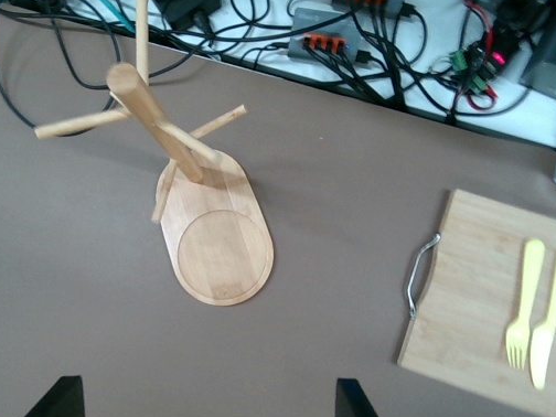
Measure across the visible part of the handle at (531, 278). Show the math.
Physical size: about 9.9 cm
Opposite edges: (528, 319), (535, 239)
Size in the image = sqrt((535 - 528)^2 + (319 - 239)^2) = 80 px
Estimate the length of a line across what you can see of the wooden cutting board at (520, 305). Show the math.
Physical size: about 23.5 cm
Opposite edges: (491, 397), (548, 217)
Size in the image = sqrt((548 - 491)^2 + (397 - 217)^2) = 189 px
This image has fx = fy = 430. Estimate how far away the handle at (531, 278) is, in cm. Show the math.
Distance from the camera = focal length * physical size / size in the image = 430 * 9.9 / 80 = 53.2 cm
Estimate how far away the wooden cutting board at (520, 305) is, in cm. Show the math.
Distance from the camera = focal length * physical size / size in the image = 430 * 23.5 / 189 = 53.5 cm
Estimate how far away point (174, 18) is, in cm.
60.2
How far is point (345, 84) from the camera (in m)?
0.59
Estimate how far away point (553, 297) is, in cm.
52.0
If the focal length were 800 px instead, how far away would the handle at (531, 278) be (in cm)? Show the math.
Distance from the camera = focal length * physical size / size in the image = 800 * 9.9 / 80 = 99.0 cm
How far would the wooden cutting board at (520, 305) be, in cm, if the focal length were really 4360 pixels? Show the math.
Distance from the camera = focal length * physical size / size in the image = 4360 * 23.5 / 189 = 542.1 cm
